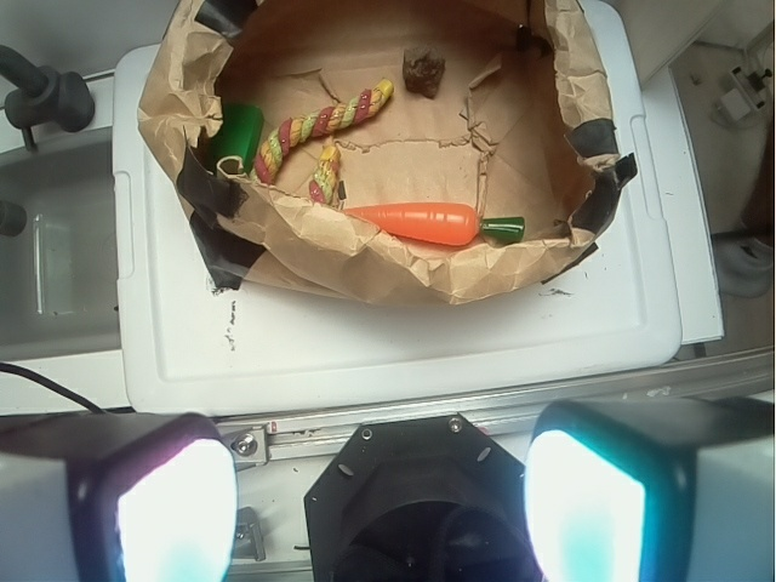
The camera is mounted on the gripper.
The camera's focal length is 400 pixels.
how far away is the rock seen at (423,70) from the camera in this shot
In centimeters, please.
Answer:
approximately 29.0 cm
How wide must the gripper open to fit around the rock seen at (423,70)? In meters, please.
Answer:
approximately 0.030 m
